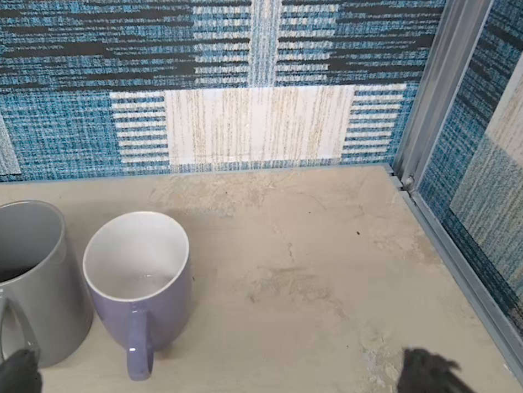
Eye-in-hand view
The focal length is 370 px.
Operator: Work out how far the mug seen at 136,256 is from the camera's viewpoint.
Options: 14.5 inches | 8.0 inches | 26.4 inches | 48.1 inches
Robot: 14.5 inches
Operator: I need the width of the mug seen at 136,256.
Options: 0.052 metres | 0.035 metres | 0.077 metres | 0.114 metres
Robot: 0.077 metres
